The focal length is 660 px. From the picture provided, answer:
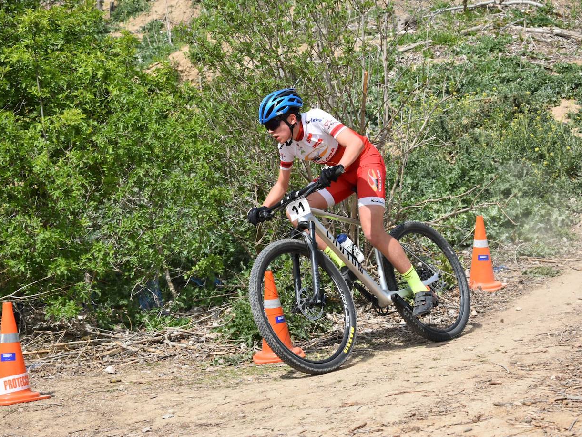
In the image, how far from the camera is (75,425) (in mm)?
4180

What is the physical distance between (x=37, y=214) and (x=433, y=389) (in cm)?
426

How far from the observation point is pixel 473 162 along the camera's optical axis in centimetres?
1025

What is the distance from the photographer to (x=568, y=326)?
534 centimetres

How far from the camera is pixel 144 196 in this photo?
7.02 meters

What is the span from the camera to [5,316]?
5.04 meters

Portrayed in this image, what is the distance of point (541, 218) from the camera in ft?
29.7

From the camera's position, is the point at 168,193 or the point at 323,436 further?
the point at 168,193

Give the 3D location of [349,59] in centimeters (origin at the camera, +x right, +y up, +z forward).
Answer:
(57, 156, 652)

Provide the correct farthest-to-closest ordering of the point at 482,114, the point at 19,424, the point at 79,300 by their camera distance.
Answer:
the point at 482,114
the point at 79,300
the point at 19,424

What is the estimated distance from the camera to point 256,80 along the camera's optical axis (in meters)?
7.01

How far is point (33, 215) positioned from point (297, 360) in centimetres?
312

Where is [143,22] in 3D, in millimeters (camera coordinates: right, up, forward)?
(-5242, 6964, 23554)

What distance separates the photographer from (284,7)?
6.68 metres

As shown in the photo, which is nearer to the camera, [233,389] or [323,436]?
[323,436]

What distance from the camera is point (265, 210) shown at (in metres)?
4.94

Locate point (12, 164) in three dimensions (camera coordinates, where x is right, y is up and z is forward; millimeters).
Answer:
(-2633, 506, 6225)

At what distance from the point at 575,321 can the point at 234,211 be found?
12.6ft

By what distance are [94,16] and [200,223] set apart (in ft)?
9.19

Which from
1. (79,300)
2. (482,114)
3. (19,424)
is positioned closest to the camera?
(19,424)

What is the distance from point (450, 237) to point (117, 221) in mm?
4460

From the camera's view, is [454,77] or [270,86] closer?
[270,86]

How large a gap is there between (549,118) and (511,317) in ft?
20.3
